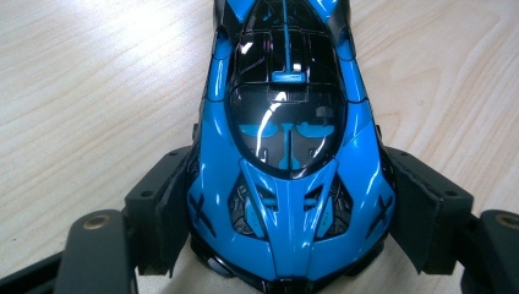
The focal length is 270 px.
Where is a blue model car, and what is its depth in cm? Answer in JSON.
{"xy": [290, 185], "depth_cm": 7.1}
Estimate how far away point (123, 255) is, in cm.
5.2
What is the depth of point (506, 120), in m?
0.128
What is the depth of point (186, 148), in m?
0.090
